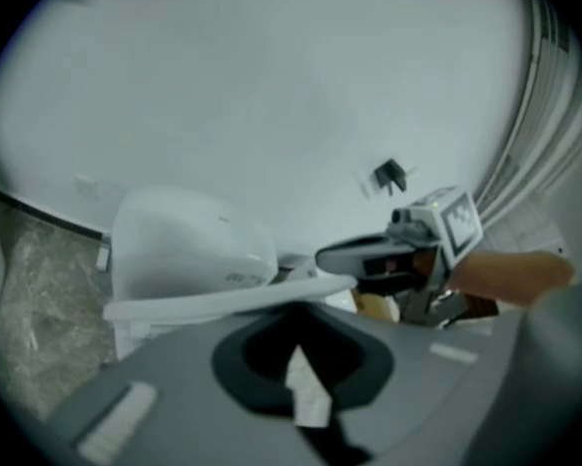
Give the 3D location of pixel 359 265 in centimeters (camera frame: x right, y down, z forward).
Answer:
(7.2, 3.5, 14.7)

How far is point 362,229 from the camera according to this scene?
1061 mm

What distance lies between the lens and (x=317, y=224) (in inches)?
32.79

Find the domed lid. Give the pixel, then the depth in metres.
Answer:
(190, 242), 0.224 metres

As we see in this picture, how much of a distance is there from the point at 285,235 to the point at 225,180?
47.9 cm

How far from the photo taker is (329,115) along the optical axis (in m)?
0.348

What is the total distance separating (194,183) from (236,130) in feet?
0.724

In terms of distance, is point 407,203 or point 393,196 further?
point 407,203

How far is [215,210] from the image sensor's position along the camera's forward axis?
29.7 centimetres

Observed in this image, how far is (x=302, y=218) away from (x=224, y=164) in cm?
44.8

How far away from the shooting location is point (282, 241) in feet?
2.962

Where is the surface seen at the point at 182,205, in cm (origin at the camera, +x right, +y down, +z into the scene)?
(-20.6, -5.2, 24.8)

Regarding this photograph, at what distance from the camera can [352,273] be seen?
15.3cm

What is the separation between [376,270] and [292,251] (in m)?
0.935

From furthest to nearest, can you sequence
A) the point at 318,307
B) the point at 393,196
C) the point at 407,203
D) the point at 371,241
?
1. the point at 407,203
2. the point at 393,196
3. the point at 371,241
4. the point at 318,307

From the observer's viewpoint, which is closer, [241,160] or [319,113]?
[319,113]

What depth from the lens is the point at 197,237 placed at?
0.775 feet

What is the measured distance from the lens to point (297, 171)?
49.7 centimetres
